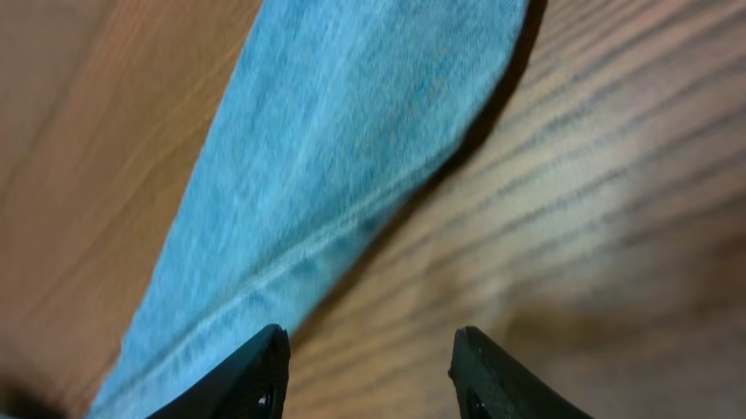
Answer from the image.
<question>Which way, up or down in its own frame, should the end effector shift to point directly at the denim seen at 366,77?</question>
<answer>up</answer>
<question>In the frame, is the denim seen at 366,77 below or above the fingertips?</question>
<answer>above</answer>
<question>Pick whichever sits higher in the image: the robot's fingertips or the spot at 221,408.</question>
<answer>the robot's fingertips</answer>
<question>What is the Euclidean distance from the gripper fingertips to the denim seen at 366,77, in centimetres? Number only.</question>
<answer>10.6</answer>
